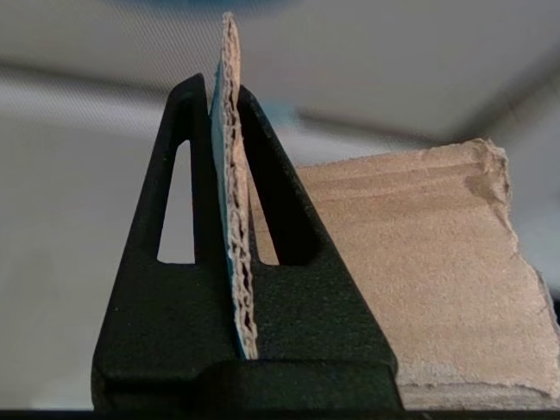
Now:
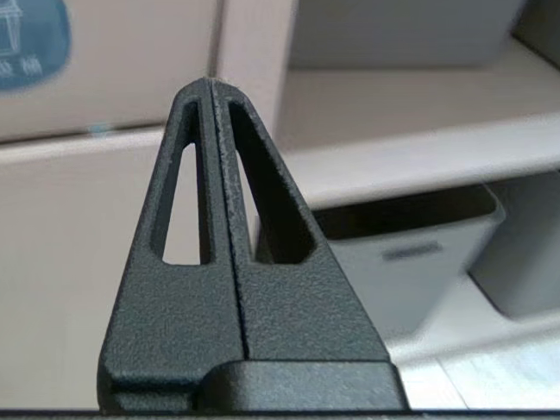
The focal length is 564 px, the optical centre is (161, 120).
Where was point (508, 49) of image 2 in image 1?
out of view
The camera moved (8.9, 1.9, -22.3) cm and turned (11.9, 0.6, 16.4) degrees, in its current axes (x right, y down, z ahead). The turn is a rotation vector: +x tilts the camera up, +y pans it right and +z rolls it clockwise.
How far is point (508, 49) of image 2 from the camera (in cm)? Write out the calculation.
Same point in image 1: out of view, so can't triangulate
Depth ~ 80.2 cm
